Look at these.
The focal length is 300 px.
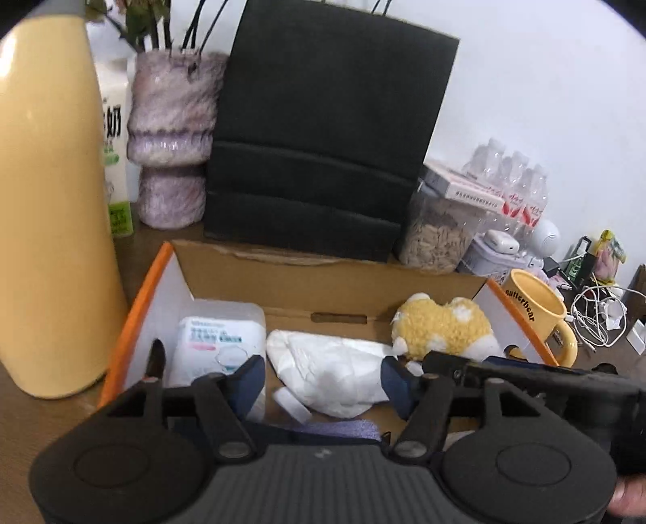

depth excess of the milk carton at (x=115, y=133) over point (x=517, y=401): 0.17 m
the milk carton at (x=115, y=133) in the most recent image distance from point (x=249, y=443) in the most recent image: 0.36 m
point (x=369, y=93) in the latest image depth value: 0.28 m
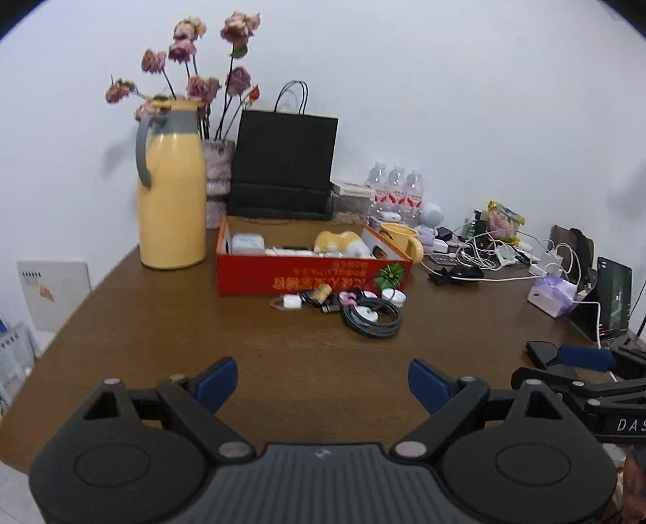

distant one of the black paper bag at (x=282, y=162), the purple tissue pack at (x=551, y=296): the black paper bag
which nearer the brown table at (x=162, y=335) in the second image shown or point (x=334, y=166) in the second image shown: the brown table at (x=162, y=335) in the second image shown
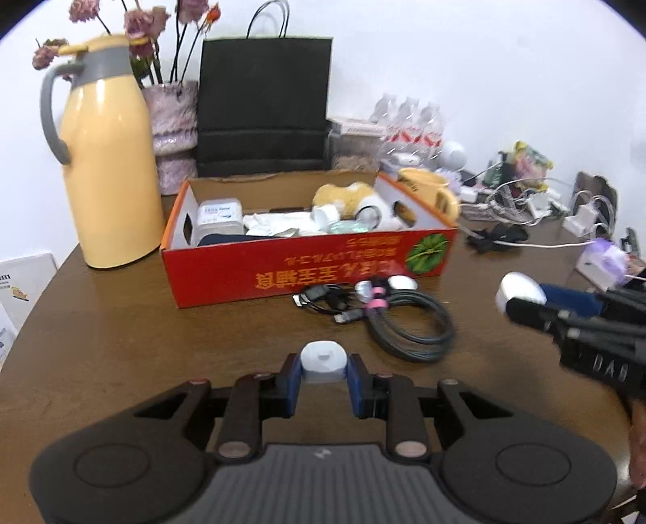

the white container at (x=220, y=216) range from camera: 0.37 m
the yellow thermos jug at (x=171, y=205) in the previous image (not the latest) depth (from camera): 0.46 m
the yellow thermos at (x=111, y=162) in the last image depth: 0.26 m
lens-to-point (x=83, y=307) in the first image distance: 0.15 m
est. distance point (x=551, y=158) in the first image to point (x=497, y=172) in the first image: 0.17 m
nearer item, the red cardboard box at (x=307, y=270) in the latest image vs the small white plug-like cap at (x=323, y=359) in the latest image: the small white plug-like cap
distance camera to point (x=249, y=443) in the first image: 0.06 m
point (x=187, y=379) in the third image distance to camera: 0.22 m
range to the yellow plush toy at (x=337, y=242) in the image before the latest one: 0.63 m
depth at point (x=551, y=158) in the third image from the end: 0.42 m
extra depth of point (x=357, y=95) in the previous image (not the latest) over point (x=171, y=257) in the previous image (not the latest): 0.23 m
